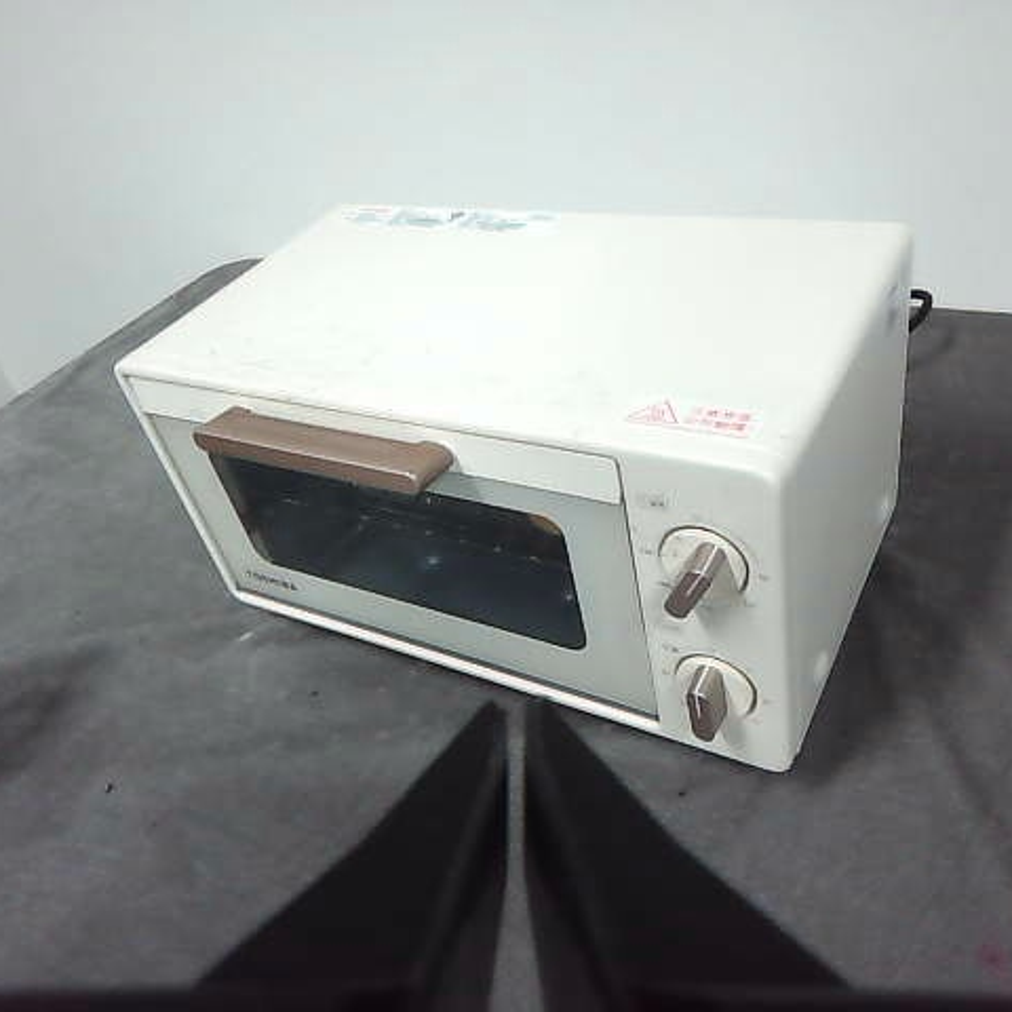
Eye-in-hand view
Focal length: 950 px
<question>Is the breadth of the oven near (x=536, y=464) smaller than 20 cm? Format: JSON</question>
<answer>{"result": false}</answer>
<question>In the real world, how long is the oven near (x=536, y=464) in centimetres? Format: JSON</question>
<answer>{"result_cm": 41.9}</answer>
